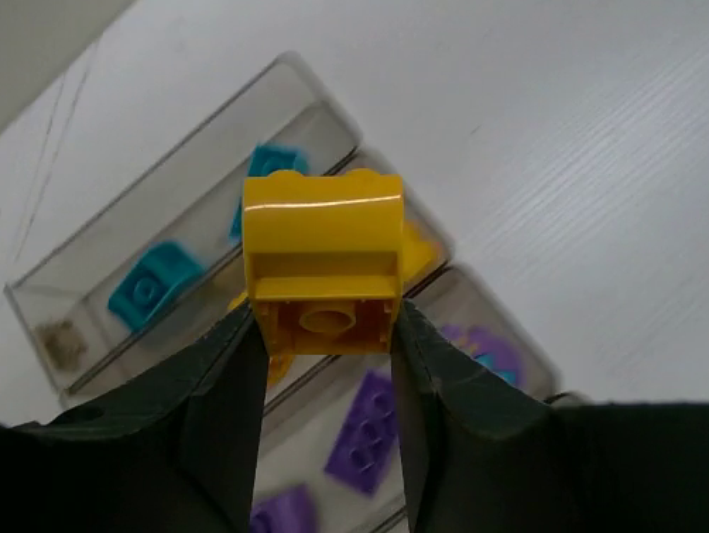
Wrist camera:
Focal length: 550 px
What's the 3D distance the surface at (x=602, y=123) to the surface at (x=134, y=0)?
35.9 cm
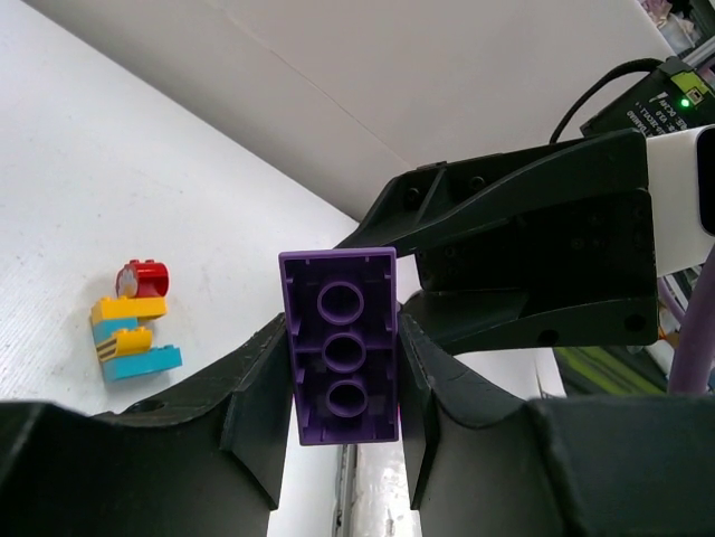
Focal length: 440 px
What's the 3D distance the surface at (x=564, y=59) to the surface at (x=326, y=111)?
38.9 cm
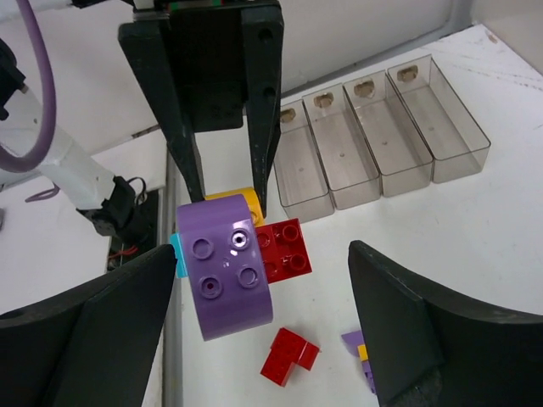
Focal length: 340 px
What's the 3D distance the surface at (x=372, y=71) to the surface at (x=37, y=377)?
76.6 cm
